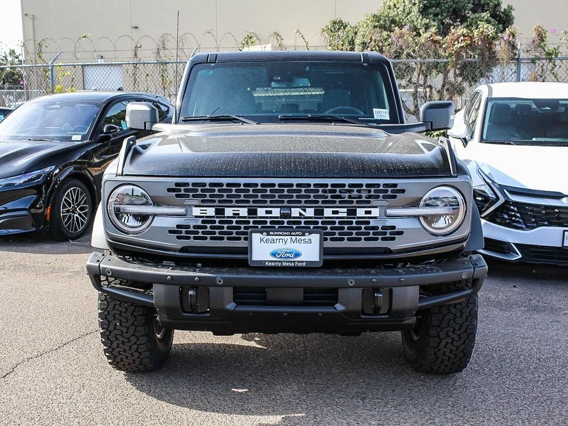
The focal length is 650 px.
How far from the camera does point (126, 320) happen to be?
11.2ft

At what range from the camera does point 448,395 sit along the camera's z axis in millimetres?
3461

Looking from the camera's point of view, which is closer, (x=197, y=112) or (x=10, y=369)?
(x=10, y=369)

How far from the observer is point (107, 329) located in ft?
11.2

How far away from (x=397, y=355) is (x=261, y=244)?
1484 mm

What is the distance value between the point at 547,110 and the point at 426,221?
4.80 m

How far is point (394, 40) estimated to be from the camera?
512 inches

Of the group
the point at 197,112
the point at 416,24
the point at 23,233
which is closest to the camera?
the point at 197,112

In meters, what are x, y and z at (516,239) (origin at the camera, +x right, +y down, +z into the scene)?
(2.06, 0.24, 5.75)

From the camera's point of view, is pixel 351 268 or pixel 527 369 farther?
pixel 527 369

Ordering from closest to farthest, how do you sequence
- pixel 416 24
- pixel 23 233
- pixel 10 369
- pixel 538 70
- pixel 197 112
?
pixel 10 369 → pixel 197 112 → pixel 23 233 → pixel 538 70 → pixel 416 24

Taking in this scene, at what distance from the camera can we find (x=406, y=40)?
12922 millimetres

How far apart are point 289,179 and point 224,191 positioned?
0.31 metres

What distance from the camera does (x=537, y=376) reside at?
3.74 m

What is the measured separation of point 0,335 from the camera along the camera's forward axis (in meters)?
4.35

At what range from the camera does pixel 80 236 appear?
7.59m

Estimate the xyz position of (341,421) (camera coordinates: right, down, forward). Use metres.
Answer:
(0.28, 1.02, 3.15)

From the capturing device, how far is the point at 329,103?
15.1 feet

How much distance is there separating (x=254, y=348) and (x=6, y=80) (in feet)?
65.2

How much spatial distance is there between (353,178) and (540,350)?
2.04 meters

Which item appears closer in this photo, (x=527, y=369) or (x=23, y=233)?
(x=527, y=369)

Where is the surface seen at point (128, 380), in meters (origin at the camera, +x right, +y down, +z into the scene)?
(-0.86, 0.93, 3.59)

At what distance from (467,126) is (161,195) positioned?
5553 mm
